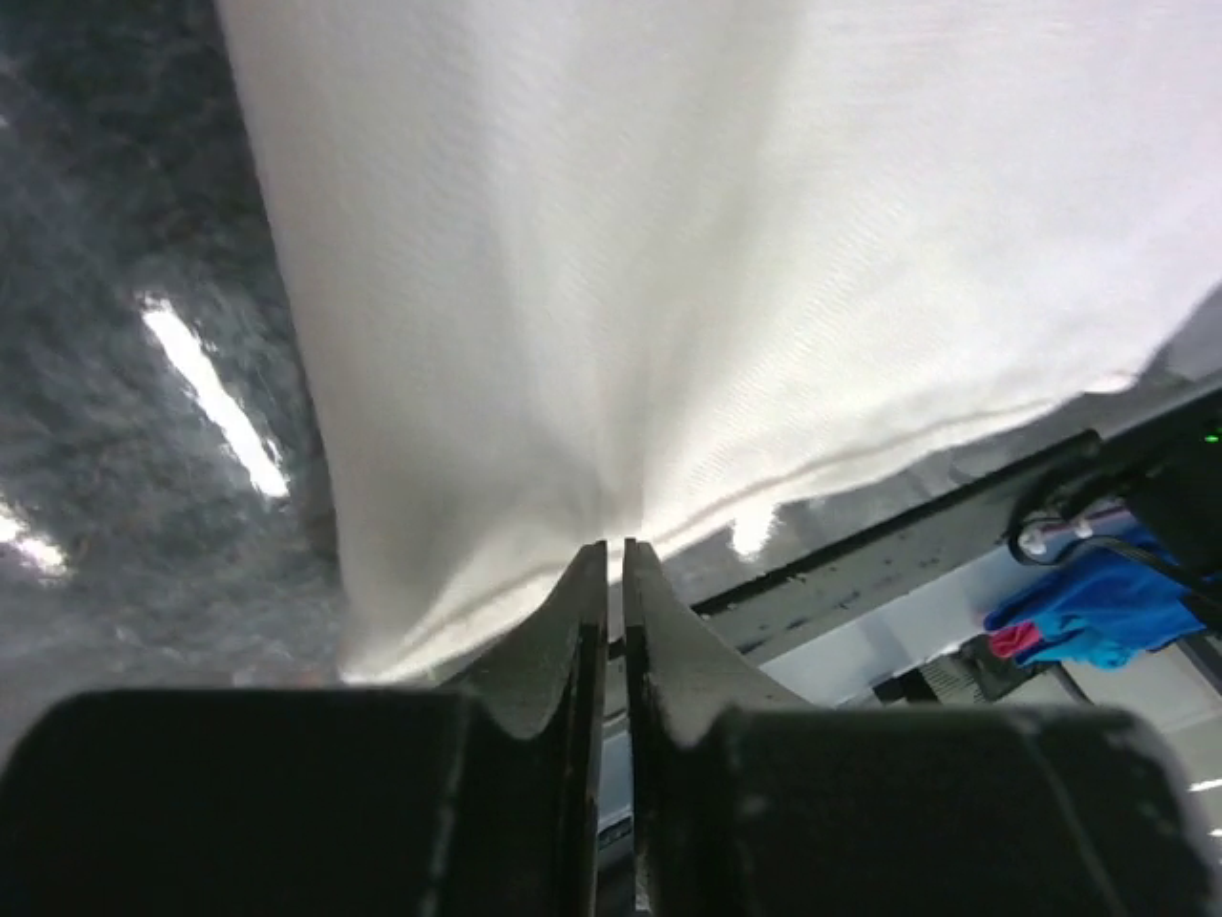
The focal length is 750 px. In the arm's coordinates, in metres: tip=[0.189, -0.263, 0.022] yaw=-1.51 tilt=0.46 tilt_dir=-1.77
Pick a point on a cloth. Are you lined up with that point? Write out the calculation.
Cloth: at (655, 272)
Going straight down, the gripper lands at: (591, 513)
Gap right in the picture ≈ 0.015 m
Gap up in the picture ≈ 0.055 m
Picture right, in the arm's axes = (cos(yaw), sin(yaw)) = (cos(-1.51), sin(-1.51)) = (0.061, -0.998)
Picture up, in the arm's axes = (-sin(yaw), cos(yaw)) = (0.998, 0.061)
Move = gap right · picture right + gap up · picture up = 0.015 · (0.061, -0.998) + 0.055 · (0.998, 0.061) = (0.056, -0.012) m
New position = tip + move = (0.189, -0.263) + (0.056, -0.012) = (0.245, -0.275) m
Length of the move = √(0.056² + (-0.012)²) = 0.057 m
Lined up (within 0.02 m)? 0.057 ≥ 0.02, so no
